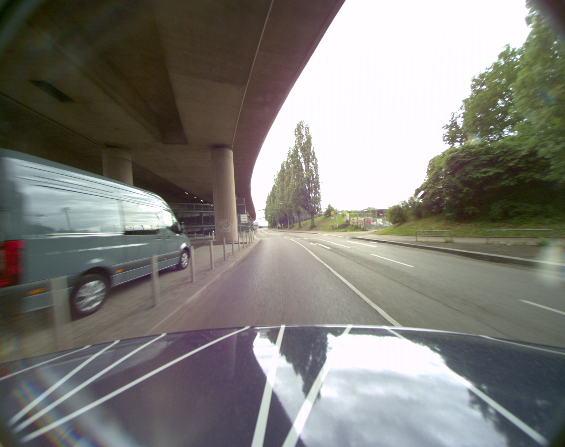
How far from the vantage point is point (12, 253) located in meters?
2.51

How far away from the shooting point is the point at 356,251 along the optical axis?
12070mm

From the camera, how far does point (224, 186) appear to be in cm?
1767

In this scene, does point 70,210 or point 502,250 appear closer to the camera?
point 70,210

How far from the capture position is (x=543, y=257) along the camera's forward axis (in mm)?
6957

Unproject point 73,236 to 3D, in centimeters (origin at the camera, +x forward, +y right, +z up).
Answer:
(327, -346, -17)

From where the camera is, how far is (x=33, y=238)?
108 inches

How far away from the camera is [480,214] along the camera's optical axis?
47.6 ft

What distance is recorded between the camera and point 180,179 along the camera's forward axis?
1132 inches

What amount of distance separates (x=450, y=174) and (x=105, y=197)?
1875cm

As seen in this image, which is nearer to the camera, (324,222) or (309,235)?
(309,235)

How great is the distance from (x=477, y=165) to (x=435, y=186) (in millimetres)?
2675

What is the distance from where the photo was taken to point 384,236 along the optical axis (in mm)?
19787

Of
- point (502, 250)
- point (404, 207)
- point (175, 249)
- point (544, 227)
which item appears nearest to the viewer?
point (175, 249)

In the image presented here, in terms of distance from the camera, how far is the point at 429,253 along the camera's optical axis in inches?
409

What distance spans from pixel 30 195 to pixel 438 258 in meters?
12.2

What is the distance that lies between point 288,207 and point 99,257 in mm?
52666

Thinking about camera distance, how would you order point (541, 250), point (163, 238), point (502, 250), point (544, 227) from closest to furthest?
point (163, 238) → point (541, 250) → point (502, 250) → point (544, 227)

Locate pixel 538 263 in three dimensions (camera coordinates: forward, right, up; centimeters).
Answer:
(647, 830, -124)

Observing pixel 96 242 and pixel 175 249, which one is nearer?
pixel 96 242

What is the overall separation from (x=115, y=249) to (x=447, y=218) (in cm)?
2041

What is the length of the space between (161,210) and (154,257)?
145cm

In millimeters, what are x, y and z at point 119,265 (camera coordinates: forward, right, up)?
(4145, -3434, -834)
